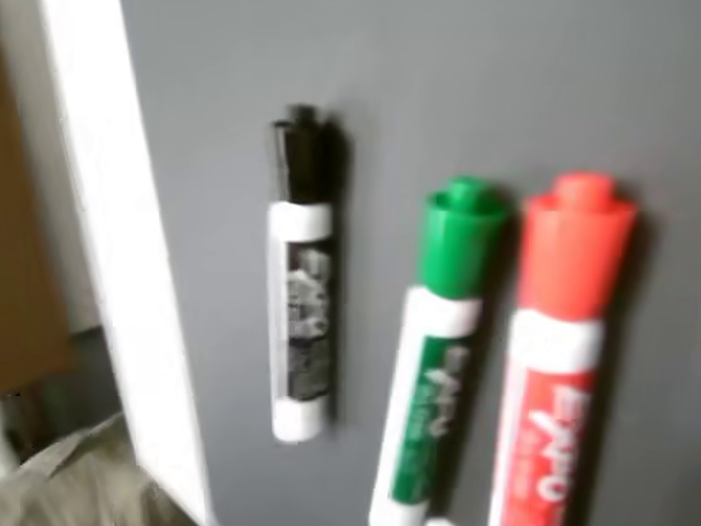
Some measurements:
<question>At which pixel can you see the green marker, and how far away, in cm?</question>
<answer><438, 351>, 12 centimeters</answer>
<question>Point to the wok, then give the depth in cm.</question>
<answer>Not in this picture</answer>
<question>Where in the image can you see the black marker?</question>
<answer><301, 272></answer>
